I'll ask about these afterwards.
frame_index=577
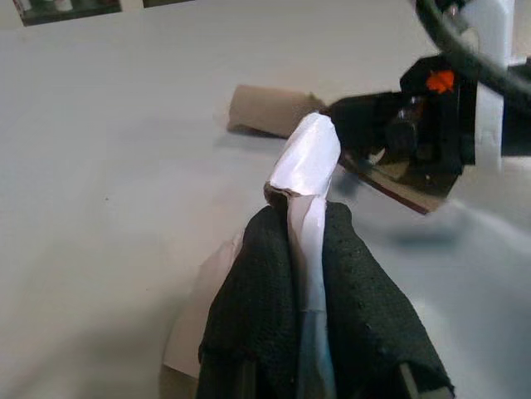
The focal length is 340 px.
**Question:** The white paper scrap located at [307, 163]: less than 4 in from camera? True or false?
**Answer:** True

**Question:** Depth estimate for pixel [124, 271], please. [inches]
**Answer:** 6.2 in

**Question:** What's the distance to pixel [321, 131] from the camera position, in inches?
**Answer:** 3.5 in

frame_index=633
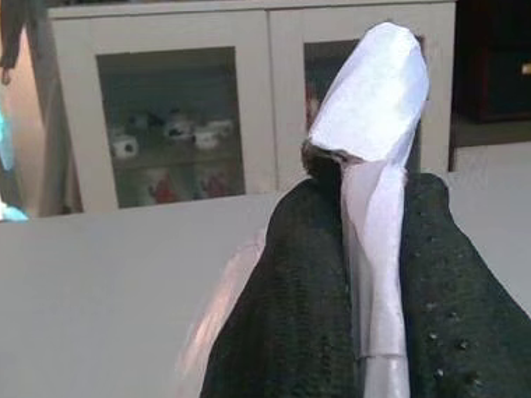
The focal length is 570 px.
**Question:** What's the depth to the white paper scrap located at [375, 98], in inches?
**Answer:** 3.3 in

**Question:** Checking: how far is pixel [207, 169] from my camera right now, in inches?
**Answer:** 40.9 in

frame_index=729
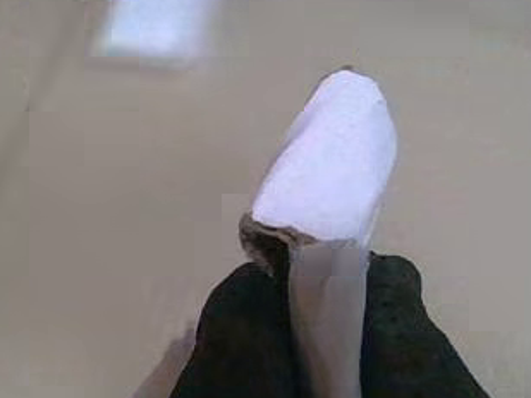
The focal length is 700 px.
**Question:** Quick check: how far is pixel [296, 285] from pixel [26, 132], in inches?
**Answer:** 28.3 in

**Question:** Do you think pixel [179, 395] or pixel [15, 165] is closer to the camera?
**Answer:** Pixel [179, 395]

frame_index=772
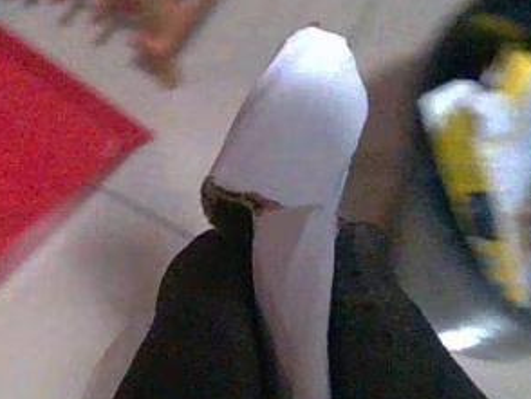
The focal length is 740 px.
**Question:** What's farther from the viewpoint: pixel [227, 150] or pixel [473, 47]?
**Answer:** Pixel [473, 47]

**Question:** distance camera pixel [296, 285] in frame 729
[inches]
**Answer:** 3.1 in

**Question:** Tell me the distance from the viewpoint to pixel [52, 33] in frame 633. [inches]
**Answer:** 35.3 in

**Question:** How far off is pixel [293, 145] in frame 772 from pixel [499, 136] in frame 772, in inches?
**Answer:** 18.1 in

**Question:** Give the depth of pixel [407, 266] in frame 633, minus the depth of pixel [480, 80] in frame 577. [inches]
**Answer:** -2.5 in

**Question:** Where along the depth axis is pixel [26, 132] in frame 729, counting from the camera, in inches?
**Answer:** 29.3 in

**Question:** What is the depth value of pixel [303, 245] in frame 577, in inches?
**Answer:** 2.7 in

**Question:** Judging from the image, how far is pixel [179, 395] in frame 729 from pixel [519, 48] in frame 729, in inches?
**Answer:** 30.6 in

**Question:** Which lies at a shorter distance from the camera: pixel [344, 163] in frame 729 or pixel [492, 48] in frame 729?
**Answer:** Pixel [344, 163] in frame 729

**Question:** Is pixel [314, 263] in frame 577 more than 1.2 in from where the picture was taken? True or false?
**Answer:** True

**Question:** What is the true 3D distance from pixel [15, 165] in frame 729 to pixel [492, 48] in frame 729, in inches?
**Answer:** 20.6 in

